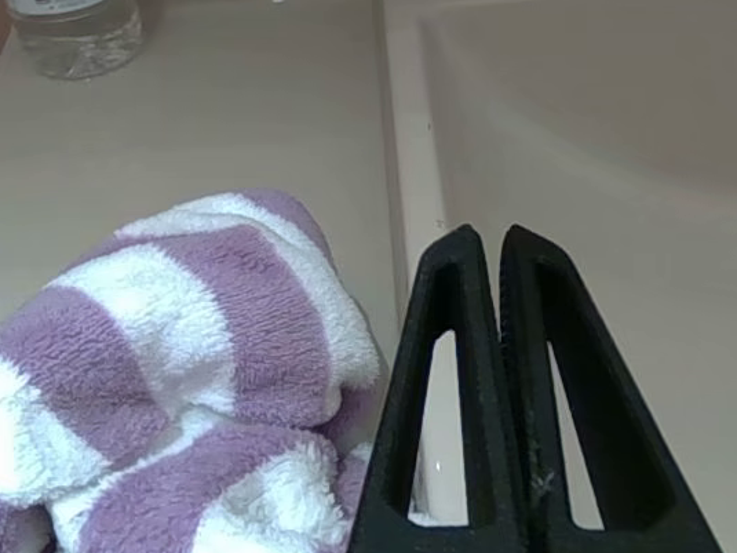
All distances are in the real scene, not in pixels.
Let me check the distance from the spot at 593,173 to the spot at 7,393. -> roughly 34.9 cm
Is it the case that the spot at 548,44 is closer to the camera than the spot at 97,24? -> yes
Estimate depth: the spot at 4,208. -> roughly 45.9 cm
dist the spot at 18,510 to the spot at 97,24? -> roughly 40.6 cm
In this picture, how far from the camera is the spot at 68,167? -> roughly 48.1 cm
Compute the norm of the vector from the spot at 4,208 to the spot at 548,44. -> roughly 28.7 cm
